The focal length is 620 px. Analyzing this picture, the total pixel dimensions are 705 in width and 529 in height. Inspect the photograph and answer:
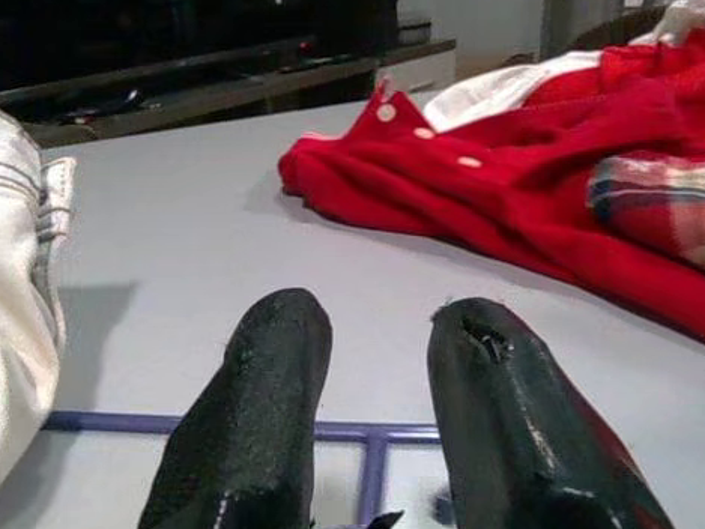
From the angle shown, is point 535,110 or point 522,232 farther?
point 535,110

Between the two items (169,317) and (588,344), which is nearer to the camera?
(588,344)

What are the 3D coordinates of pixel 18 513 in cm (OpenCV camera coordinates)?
(-10.5, 7.8, 18.3)

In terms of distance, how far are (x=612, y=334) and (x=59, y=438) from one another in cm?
21.9

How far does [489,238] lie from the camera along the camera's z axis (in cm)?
32.4

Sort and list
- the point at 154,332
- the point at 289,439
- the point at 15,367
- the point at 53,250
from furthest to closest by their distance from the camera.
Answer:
the point at 154,332 → the point at 53,250 → the point at 15,367 → the point at 289,439

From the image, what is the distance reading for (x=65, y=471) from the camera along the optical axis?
0.200m

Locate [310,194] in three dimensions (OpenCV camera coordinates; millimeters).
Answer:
(-29, -47, 412)

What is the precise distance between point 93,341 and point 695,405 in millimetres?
248

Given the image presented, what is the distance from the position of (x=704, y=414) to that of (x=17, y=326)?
0.231 metres

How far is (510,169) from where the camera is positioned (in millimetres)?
325

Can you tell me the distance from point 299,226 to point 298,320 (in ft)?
1.035

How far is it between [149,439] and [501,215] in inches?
7.83

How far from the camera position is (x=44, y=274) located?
0.709ft

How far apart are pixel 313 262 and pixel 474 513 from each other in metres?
0.274

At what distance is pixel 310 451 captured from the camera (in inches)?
2.75

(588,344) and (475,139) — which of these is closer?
(588,344)

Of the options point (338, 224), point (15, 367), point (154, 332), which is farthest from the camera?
point (338, 224)

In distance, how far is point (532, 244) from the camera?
302 mm

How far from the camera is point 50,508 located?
18.5 centimetres

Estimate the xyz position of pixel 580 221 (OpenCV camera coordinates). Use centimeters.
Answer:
(10.9, -2.0, 29.9)

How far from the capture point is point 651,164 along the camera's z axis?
30.3cm

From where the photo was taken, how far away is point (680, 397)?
0.217 m
